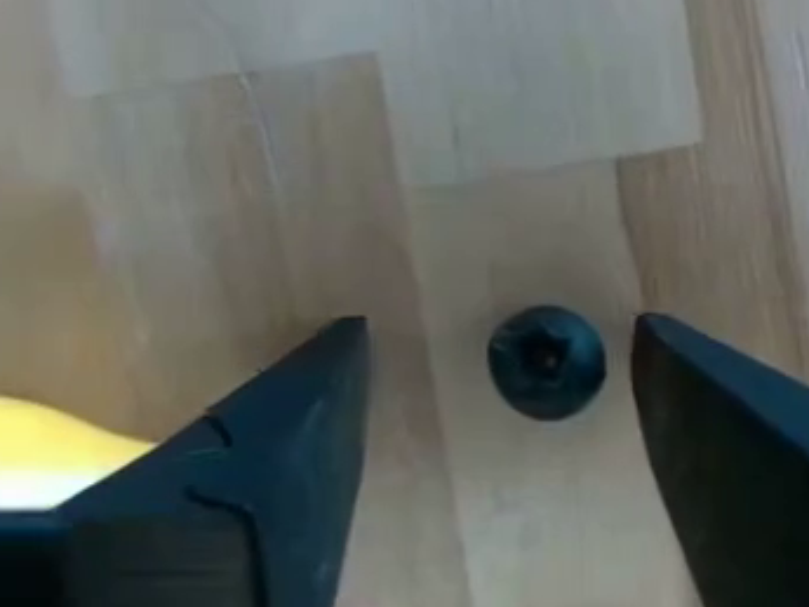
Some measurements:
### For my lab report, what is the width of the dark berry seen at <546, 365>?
about 0.017 metres

